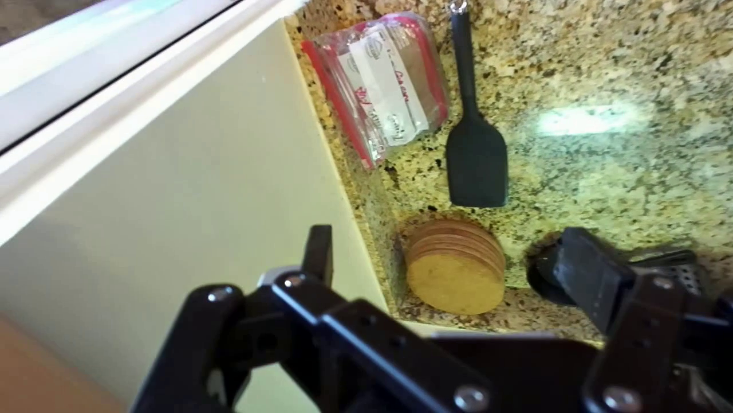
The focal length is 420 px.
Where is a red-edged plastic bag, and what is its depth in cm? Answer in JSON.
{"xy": [375, 62], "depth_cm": 53.4}
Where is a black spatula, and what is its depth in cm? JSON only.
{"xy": [477, 164], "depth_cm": 66.6}
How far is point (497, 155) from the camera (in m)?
0.648
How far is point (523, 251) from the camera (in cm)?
77.6
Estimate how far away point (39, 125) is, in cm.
38.6
